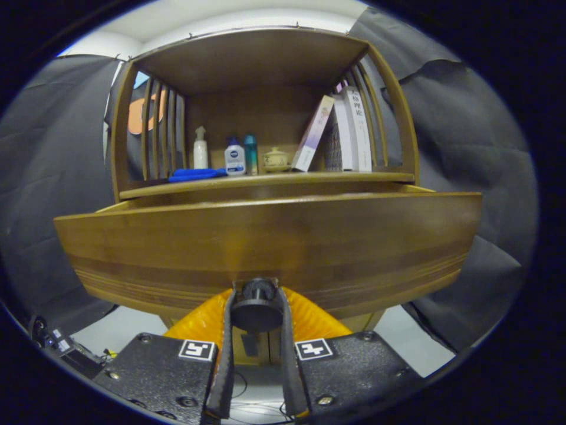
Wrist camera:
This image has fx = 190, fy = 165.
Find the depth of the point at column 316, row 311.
0.096 m.
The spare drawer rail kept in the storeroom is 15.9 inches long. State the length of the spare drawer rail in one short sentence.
The spare drawer rail is 15.9 inches long.
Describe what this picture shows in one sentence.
A robot gripper holds the dark knob of a wooden drawer, above which an open shelf holds bottles, boxes and other small items.
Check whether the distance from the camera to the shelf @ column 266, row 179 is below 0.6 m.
Yes.
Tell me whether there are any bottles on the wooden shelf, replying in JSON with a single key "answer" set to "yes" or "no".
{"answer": "yes"}
